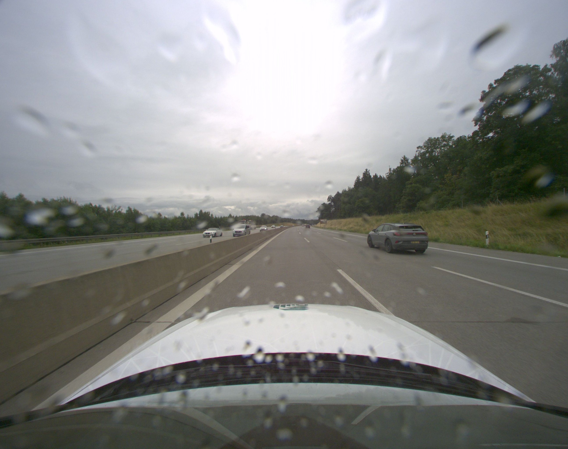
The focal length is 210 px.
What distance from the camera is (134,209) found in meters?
74.6

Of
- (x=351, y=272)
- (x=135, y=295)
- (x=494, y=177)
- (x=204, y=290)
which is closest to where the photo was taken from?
(x=135, y=295)

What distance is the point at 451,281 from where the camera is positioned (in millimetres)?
5624

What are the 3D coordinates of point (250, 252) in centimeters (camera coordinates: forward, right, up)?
(1212, -216, -162)

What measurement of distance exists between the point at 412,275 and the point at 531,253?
31.1ft

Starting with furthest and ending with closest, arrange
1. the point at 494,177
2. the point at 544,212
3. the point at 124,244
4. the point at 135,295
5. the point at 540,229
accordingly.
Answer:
the point at 494,177
the point at 124,244
the point at 544,212
the point at 540,229
the point at 135,295

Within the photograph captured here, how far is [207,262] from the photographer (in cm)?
677

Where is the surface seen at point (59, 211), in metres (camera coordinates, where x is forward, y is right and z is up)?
(50.30, -54.11, 2.67)

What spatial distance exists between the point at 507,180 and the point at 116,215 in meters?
86.9

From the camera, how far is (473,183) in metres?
29.6

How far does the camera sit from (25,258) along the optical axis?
11829mm

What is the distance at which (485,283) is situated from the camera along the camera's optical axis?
5360 mm

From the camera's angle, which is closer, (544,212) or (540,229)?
(540,229)

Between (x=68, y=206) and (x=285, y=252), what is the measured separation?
66.9 m

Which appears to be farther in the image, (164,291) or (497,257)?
(497,257)

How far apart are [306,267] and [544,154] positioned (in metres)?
36.4

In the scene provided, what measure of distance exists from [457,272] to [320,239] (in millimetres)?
15104

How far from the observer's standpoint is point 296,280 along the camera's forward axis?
5850 mm

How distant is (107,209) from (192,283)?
258ft

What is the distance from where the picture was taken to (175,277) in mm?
4837

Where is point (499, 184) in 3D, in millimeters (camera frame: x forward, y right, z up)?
(26360, 26235, 4792)

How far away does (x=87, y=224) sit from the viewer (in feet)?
182

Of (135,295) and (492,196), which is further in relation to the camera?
(492,196)
